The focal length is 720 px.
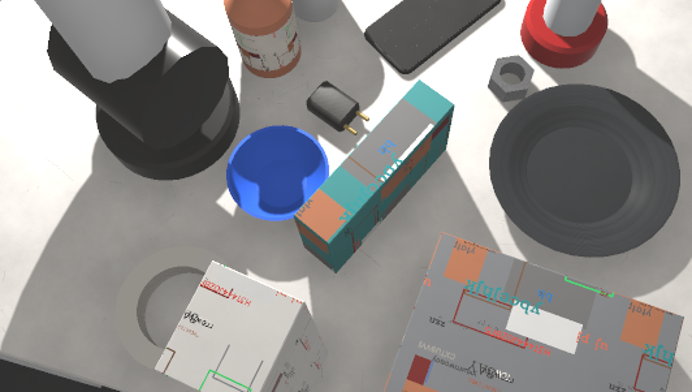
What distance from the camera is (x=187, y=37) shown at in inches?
23.36

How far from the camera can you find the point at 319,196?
596 mm

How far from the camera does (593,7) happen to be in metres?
0.666

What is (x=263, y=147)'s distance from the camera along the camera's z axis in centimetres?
70.0

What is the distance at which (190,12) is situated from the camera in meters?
0.778

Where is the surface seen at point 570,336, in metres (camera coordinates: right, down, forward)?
(0.179, 0.112, 0.571)

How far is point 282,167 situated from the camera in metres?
0.703

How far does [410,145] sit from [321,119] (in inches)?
5.39

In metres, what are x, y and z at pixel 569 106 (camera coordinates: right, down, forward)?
(0.217, -0.087, 0.702)

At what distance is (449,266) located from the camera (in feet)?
1.956

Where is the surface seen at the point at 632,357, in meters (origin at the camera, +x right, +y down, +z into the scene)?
(0.226, 0.127, 0.562)

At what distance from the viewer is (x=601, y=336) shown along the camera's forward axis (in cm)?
56.9

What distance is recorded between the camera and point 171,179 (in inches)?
27.61
